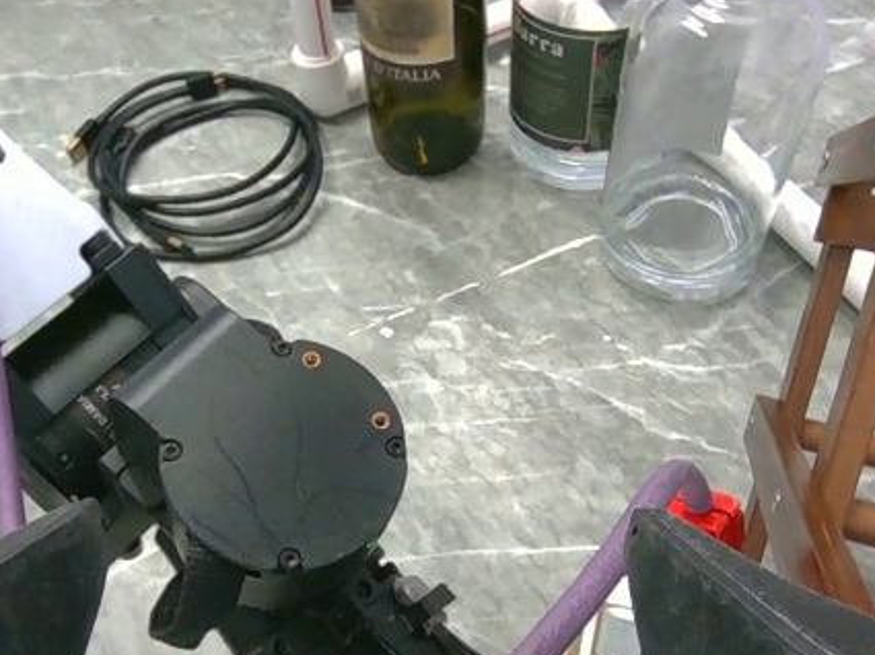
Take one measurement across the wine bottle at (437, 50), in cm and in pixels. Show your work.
Physical span ≈ 6.9 cm
Opposite edges: (363, 50), (484, 50)
Apparent span = 484 - 363 = 121 px
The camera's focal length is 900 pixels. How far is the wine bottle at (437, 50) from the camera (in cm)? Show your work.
Depth = focal length · physical span / apparent span = 900 · 6.9 / 121 = 51.3 cm
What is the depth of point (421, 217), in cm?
55.6
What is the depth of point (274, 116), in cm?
62.2
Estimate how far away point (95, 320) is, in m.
0.264
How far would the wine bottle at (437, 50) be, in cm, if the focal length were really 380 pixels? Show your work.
Depth = focal length · physical span / apparent span = 380 · 6.9 / 121 = 21.7 cm
